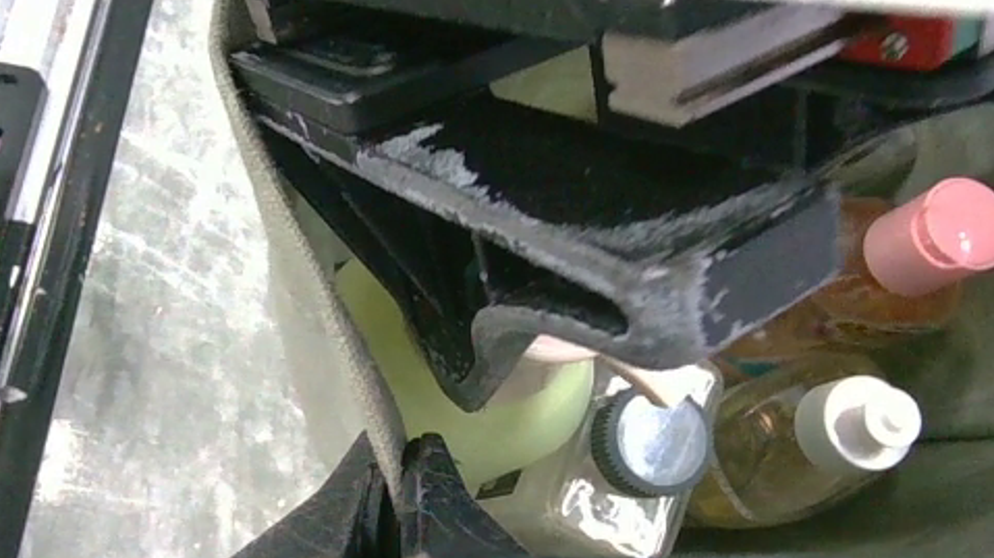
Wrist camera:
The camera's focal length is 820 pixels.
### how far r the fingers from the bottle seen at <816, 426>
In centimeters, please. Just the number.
16.9

